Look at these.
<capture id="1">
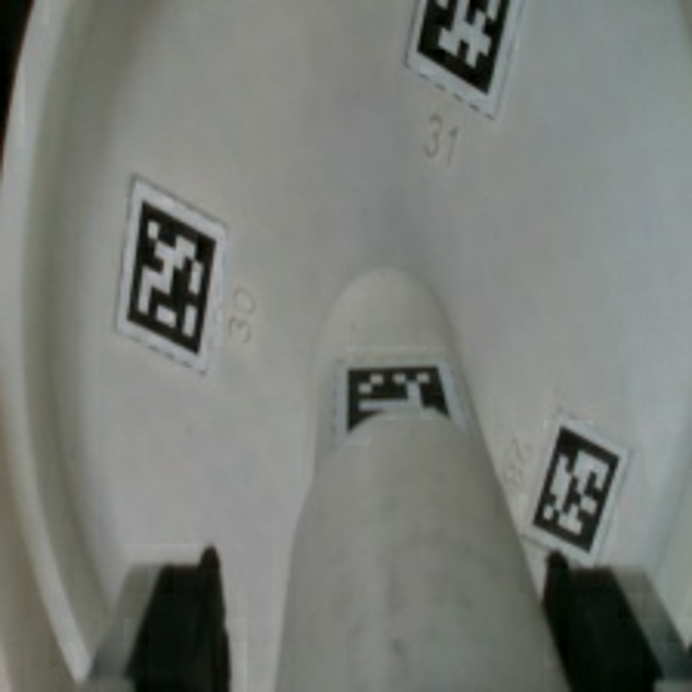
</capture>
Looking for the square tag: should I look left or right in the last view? Left
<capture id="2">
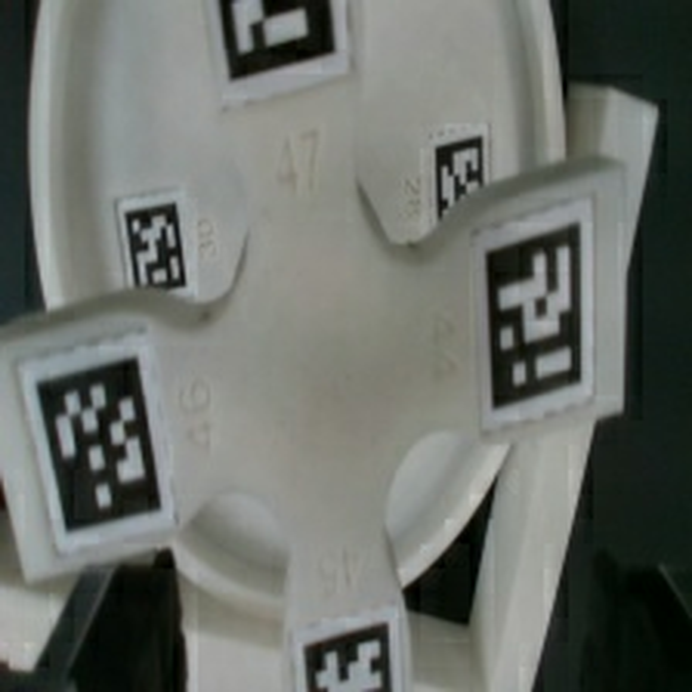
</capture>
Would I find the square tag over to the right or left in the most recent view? Right
